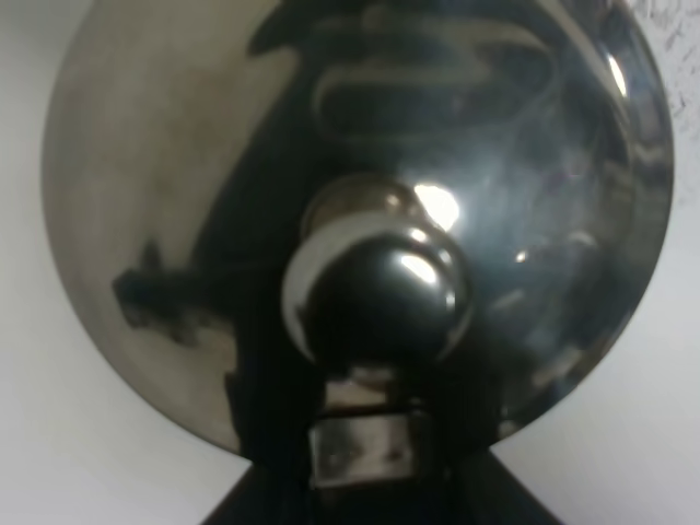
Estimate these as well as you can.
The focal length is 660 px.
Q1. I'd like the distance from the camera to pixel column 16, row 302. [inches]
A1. 9.9 in

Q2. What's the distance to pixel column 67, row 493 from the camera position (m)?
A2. 0.284 m

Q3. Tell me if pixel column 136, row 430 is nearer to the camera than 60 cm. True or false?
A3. true

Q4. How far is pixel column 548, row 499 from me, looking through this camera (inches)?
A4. 10.4 in

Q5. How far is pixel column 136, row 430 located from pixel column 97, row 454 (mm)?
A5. 22 mm

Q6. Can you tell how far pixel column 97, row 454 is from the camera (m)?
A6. 0.276 m

